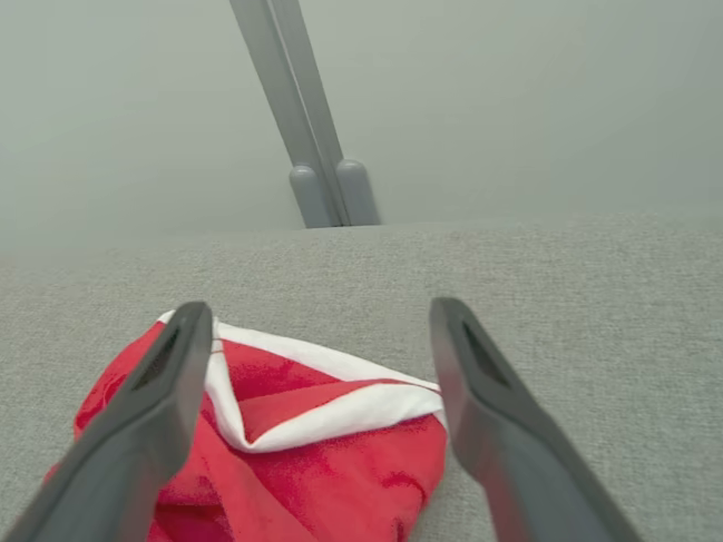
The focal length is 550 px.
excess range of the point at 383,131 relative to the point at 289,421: 47.6cm.
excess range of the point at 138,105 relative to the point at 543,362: 43.5cm.
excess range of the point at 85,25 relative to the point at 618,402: 39.0cm.
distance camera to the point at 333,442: 22.1cm.
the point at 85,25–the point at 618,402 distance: 70.1cm.
